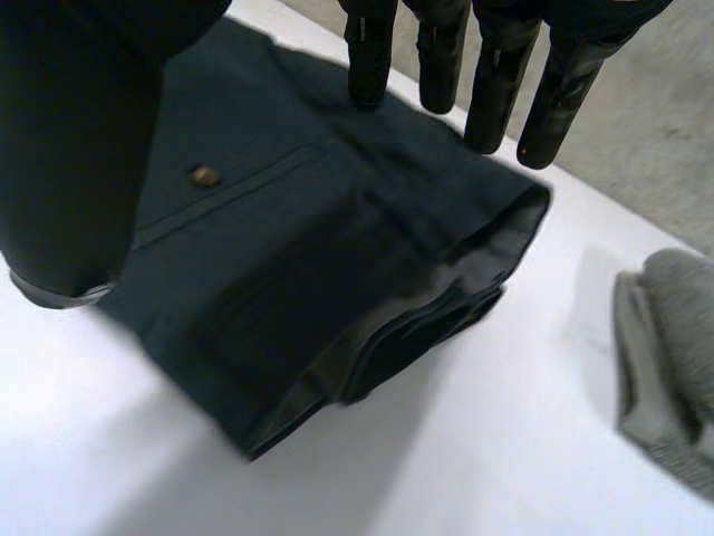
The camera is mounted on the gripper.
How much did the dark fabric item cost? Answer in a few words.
Can't tell from the photo.

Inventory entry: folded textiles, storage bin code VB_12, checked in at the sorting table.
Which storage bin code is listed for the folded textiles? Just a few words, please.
VB_12

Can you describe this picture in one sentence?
Black robotic fingers hover over a folded dark fabric item with a small brownish button on a white surface, with some grey folded fabric at the right edge.

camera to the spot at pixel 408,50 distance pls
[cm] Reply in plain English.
I'd say 67.1cm.

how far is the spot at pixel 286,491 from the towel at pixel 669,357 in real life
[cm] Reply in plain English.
Just about 26.4cm.

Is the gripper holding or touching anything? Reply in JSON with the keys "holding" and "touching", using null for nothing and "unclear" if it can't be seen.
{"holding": null, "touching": "unclear"}

